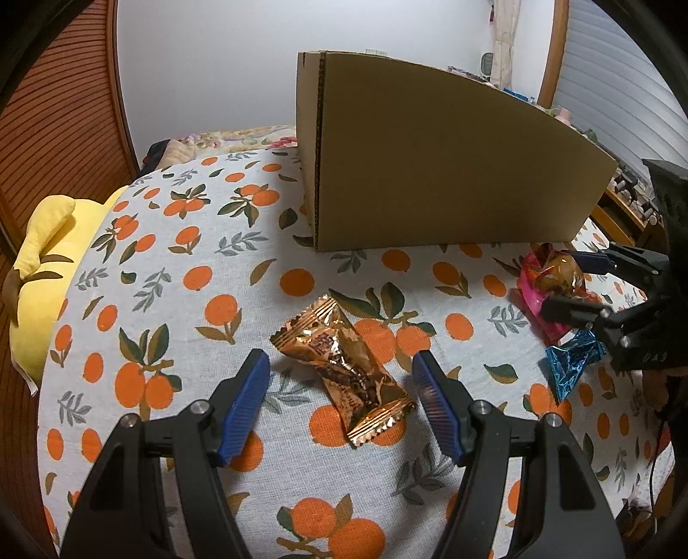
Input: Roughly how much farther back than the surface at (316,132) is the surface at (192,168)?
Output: 14.0cm
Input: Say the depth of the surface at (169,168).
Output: 25.1cm
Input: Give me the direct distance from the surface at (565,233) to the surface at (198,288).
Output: 34.2cm
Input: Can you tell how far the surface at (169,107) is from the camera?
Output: 124.1cm
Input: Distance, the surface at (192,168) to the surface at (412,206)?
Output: 25.1cm
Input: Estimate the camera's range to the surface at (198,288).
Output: 14.5cm
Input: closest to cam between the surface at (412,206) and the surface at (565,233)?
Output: the surface at (412,206)
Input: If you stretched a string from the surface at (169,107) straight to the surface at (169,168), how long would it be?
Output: 179.0cm
